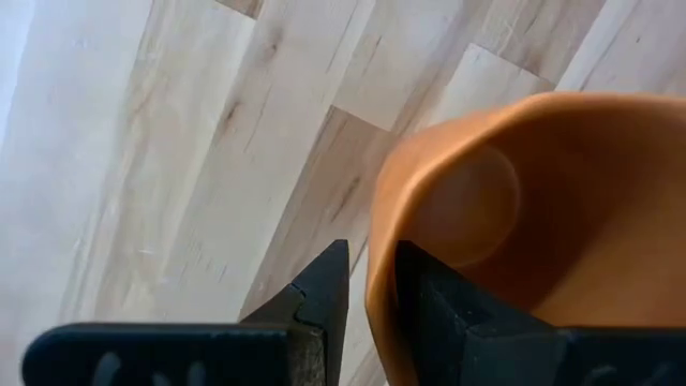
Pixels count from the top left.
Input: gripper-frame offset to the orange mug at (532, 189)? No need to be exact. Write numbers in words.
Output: right by seven centimetres, up by one centimetre, forward by four centimetres
